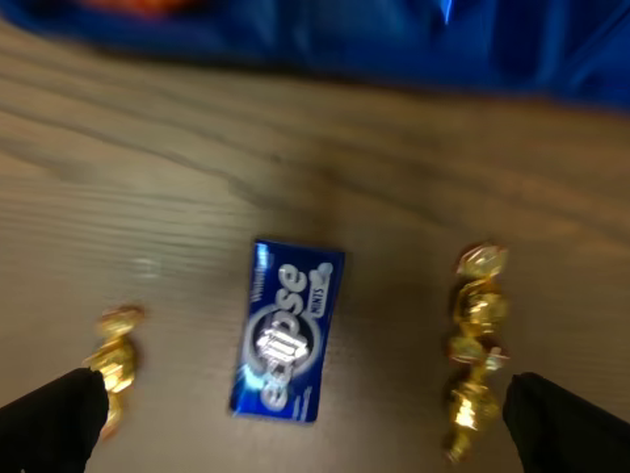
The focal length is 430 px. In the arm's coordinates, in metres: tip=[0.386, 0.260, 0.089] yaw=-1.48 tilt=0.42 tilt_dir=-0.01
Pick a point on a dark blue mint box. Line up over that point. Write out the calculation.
Dark blue mint box: at (295, 271)
Where the gripper would land: (304, 302)
Offset right in the image ≈ -0.004 m
Offset up in the image ≈ 0.012 m
Image right, in the arm's axes = (cos(yaw), sin(yaw)) = (cos(-1.48), sin(-1.48)) = (0.091, -0.996)
Image up, in the arm's axes = (-sin(yaw), cos(yaw)) = (0.996, 0.091)
Move = offset right × image right + offset up × image up = -0.004 × (0.091, -0.996) + 0.012 × (0.996, 0.091) = (0.012, 0.005) m
Goal = tip + move = (0.386, 0.260) + (0.012, 0.005) = (0.398, 0.265) m
Distance to move = √(0.012² + 0.005²) = 0.013 m
Lined up to begin with (within 0.02 m)? 0.013 < 0.02, so yes
